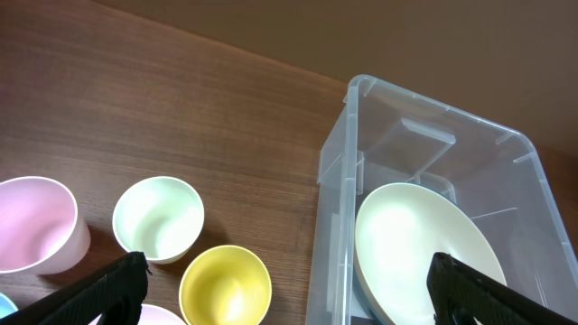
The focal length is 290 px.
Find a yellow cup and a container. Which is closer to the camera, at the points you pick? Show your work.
Yellow cup: at (226, 283), depth ≈ 31.5 cm
Container: at (404, 139), depth ≈ 41.6 cm
Compare the depths: 31.5 < 41.6
Closer to the camera: yellow cup
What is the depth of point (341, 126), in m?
0.35
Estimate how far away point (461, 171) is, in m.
0.46
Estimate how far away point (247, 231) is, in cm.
36.0
